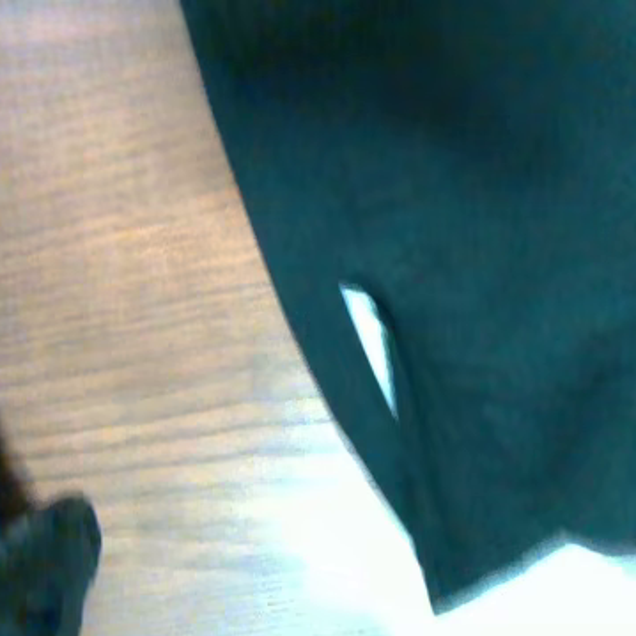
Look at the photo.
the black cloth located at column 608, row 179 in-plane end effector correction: 8.5 cm to the right; 2.7 cm up
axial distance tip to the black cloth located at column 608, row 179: 13.4 cm
